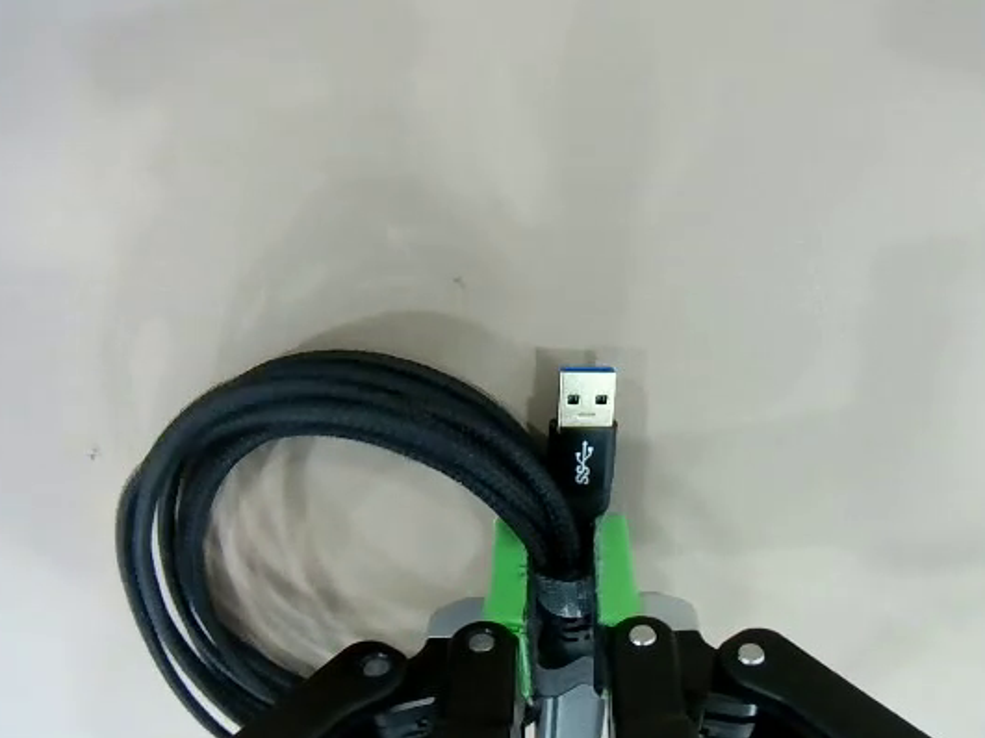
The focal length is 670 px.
From this photo, how wide is the USB plug at (585,416)?
Answer:
0.014 m
How long is the USB plug at (585,416) physically?
Answer:
0.034 m
